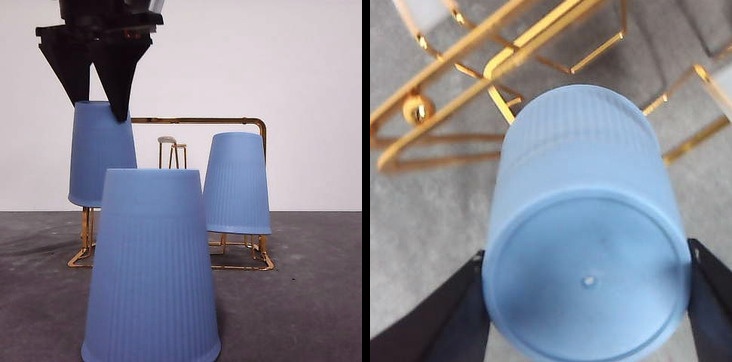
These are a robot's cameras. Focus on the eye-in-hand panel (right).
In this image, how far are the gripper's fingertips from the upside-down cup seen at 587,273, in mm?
15 mm.

